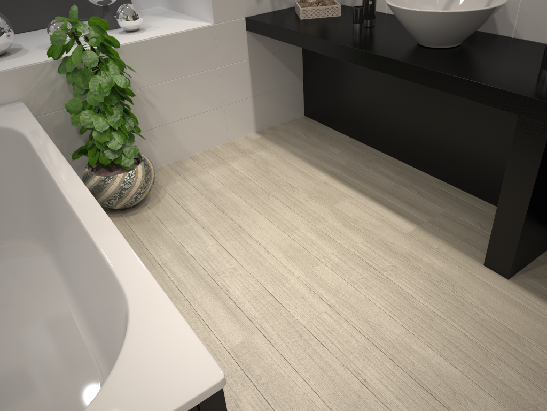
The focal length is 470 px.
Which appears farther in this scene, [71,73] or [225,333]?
[71,73]

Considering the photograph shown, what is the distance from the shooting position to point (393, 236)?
2457 mm

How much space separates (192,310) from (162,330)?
0.99m

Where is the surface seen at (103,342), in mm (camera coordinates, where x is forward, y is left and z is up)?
(1797, 644, -577)

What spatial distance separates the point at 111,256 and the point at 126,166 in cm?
134

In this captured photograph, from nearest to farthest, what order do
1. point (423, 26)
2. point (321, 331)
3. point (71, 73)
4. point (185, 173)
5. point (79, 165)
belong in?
1. point (321, 331)
2. point (423, 26)
3. point (71, 73)
4. point (79, 165)
5. point (185, 173)

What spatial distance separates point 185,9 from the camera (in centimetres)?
330

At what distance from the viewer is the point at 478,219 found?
253cm

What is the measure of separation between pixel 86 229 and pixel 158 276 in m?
0.84

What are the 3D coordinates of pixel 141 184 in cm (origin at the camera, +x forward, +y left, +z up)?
(269, 75, 3)

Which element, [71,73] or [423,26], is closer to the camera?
[423,26]

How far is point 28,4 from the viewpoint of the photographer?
10.2ft

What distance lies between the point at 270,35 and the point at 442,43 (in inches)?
44.4

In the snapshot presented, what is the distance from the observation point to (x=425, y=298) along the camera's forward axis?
2.08 metres

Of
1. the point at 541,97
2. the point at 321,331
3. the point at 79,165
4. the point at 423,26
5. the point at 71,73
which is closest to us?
the point at 541,97

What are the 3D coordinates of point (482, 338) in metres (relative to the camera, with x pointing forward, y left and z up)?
(1.88, -0.83, -0.59)

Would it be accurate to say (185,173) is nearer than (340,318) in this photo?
No

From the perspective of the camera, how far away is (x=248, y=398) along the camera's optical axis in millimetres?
1722

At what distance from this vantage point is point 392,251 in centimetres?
236

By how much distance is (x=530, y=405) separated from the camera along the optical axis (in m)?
1.63

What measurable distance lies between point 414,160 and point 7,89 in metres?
2.38

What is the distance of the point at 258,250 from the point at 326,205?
1.76ft

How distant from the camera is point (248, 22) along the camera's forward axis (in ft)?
10.3
